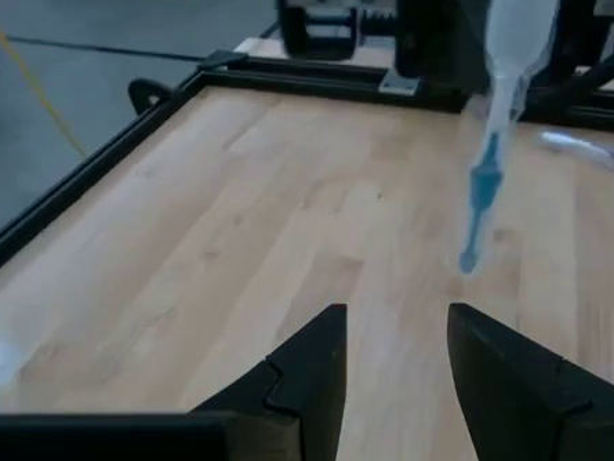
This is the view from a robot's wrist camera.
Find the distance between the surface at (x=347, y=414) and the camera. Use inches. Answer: approximately 12.4 in
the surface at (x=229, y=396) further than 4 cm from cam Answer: yes
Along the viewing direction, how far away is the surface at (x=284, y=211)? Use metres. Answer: approximately 0.480 m
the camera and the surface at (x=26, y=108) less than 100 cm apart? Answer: no
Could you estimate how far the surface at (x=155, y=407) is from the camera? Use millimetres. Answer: approximately 341 mm
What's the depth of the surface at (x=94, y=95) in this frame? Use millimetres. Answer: approximately 2685 mm
